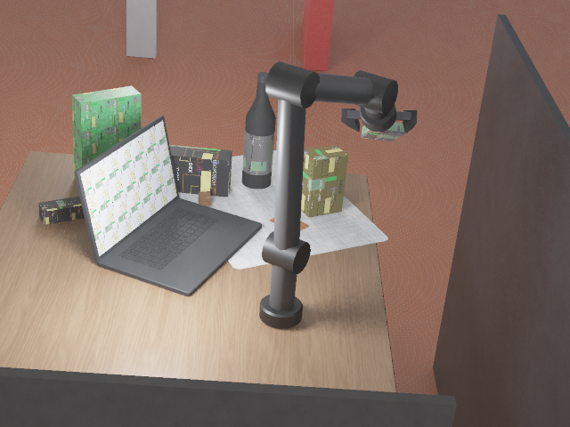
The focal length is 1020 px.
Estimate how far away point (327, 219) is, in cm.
251.9
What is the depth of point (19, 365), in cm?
193.9
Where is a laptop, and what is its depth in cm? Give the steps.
Pixel: (154, 216)
Edge pixels: (98, 155), (209, 277)
Size in pixels = √((209 - 98)² + (277 - 155)²) = 165 px
Real size ≈ 36.1 cm
Distance = focal length × real size / size in pixels = 1020 × 36.1 / 165 = 223.2 cm
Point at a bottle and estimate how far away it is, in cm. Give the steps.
Pixel: (259, 139)
Edge pixels: (255, 189), (264, 72)
Size in pixels = √((264 - 255)² + (189 - 72)²) = 117 px
Real size ≈ 30.7 cm
Distance = focal length × real size / size in pixels = 1020 × 30.7 / 117 = 267.6 cm
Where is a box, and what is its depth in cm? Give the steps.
Pixel: (323, 181)
Edge pixels: (323, 214), (326, 147)
Size in pixels = √((326 - 323)² + (214 - 147)²) = 67 px
Real size ≈ 16.9 cm
Distance = focal length × real size / size in pixels = 1020 × 16.9 / 67 = 257.3 cm
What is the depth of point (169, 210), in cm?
247.4
